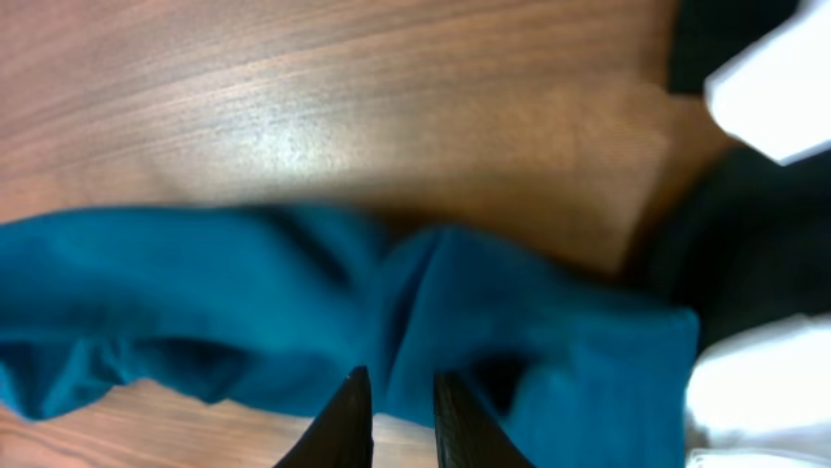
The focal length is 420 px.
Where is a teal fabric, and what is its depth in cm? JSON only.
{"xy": [229, 303], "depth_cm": 35.1}
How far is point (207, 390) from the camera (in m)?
0.368
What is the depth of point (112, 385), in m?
0.426
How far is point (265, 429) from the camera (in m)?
0.387
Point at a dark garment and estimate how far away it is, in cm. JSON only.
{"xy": [736, 259], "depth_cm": 20.1}
